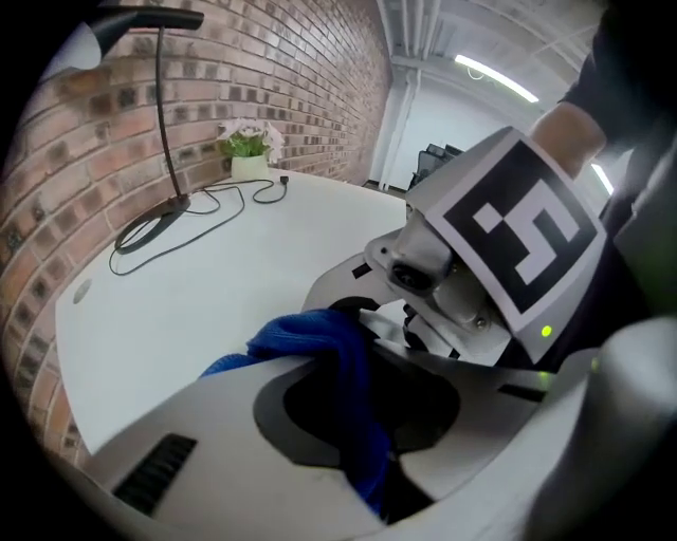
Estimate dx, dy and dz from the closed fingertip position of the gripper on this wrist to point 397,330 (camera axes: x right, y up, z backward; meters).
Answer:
(0.044, -0.020, -0.057)

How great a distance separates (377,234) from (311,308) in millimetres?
240

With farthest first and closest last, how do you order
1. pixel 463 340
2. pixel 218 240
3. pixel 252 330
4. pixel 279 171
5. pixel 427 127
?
pixel 427 127 → pixel 279 171 → pixel 218 240 → pixel 252 330 → pixel 463 340

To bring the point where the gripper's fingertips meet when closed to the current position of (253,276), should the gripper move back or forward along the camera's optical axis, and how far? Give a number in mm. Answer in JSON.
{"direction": "forward", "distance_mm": 74}

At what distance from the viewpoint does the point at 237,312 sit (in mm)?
146

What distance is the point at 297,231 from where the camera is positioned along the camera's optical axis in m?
0.271

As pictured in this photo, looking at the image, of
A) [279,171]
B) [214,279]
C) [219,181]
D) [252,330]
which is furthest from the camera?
[279,171]

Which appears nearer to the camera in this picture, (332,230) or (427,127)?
(332,230)

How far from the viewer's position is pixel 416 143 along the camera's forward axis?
2.487m

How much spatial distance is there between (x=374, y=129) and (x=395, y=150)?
0.679 metres

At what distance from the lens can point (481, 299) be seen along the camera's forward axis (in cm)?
6.3

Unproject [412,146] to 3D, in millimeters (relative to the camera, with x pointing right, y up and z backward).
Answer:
(1173, 2283, -2546)

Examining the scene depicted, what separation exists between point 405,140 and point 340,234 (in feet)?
11.090

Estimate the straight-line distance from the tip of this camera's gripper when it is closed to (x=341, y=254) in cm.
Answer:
15.7

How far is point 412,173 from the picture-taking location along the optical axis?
9.475ft

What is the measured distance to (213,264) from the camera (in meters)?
0.181

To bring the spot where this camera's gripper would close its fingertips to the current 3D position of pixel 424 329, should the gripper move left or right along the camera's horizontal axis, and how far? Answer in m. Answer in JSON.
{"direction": "right", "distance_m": 0.035}

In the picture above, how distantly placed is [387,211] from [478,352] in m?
0.396

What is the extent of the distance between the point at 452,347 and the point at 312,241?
0.235m

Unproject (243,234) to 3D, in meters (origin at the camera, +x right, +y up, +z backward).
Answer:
(-0.183, 0.052, -0.240)

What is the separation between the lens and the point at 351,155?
5.405 feet

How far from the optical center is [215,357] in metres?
0.108

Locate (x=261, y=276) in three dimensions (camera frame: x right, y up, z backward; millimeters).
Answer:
(-114, -15, -188)

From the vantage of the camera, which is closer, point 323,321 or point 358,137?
point 323,321

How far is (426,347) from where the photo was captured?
8.1cm

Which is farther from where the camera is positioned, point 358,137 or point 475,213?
point 358,137

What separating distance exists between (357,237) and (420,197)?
229 millimetres
